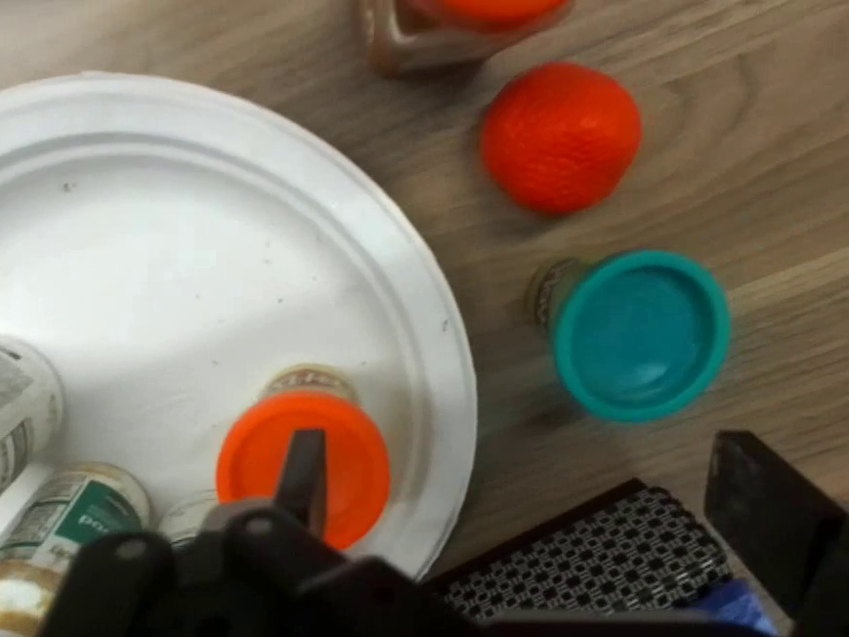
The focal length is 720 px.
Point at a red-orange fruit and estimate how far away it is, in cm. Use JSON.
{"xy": [561, 136], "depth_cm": 19.5}
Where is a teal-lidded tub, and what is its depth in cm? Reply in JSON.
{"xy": [642, 336], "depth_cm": 21.2}
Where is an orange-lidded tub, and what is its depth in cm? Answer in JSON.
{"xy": [354, 468], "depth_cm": 20.9}
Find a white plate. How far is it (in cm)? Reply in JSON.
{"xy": [148, 255], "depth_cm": 23.8}
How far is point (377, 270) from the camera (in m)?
0.226
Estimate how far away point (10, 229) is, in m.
0.230
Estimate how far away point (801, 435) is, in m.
0.282
